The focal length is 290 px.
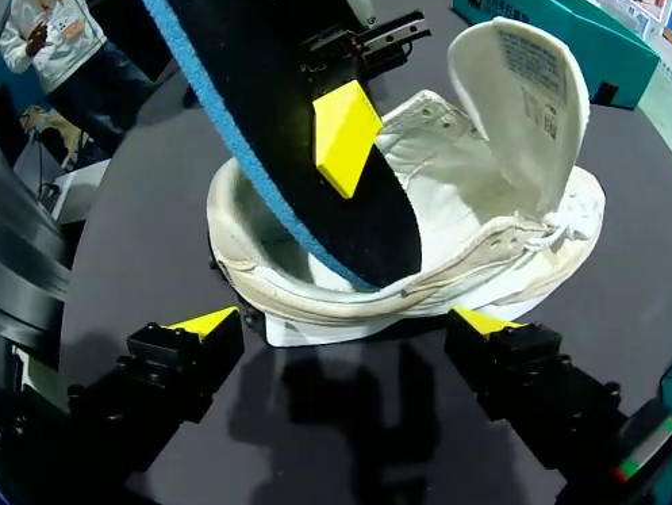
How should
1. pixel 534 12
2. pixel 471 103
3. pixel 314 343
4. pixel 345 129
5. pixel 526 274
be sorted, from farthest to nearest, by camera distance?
pixel 534 12
pixel 314 343
pixel 526 274
pixel 471 103
pixel 345 129

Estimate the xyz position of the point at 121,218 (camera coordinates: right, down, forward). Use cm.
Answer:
(-23.8, -2.7, 25.1)

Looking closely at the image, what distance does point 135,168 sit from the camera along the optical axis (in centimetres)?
28.1

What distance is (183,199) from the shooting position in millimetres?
253

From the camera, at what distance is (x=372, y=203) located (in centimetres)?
12.2

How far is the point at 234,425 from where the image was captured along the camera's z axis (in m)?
0.168

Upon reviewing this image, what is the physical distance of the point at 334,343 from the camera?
19.0 centimetres

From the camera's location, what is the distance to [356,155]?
100mm

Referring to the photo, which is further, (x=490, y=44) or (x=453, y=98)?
(x=453, y=98)

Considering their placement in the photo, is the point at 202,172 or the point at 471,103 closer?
the point at 471,103

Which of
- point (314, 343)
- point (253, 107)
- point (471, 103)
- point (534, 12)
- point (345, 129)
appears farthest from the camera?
point (534, 12)

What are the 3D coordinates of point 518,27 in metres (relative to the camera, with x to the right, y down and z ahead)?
(0.064, -0.074, 0.060)

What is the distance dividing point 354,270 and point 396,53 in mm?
128

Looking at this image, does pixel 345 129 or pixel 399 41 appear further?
pixel 399 41

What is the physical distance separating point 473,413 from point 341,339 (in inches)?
4.26

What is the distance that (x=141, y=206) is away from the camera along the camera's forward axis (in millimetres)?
255

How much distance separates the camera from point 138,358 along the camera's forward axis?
6.9cm

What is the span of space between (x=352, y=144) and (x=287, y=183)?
0.118 feet

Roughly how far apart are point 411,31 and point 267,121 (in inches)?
4.55

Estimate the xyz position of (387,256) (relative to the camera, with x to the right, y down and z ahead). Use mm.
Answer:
(22, 2, 122)

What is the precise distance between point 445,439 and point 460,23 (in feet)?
2.094

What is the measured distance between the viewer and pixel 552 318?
17.5cm

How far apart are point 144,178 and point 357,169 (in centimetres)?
29.4
